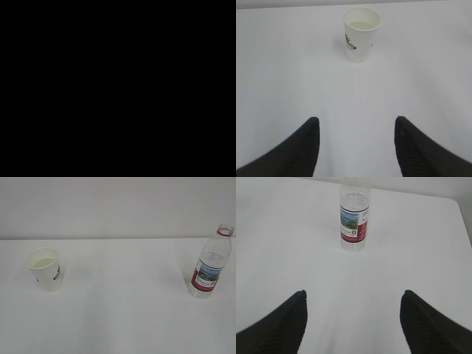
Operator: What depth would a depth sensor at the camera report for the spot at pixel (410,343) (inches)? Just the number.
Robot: 4.0
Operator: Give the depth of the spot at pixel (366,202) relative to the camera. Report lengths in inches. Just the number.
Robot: 14.2
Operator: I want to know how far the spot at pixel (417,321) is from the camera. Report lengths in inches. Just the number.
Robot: 3.6
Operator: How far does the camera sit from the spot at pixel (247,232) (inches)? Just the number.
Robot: 18.7
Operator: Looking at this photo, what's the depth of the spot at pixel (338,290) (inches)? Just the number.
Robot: 15.2
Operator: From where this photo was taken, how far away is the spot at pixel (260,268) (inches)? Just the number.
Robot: 16.1
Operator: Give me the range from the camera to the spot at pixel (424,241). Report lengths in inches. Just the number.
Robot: 19.3
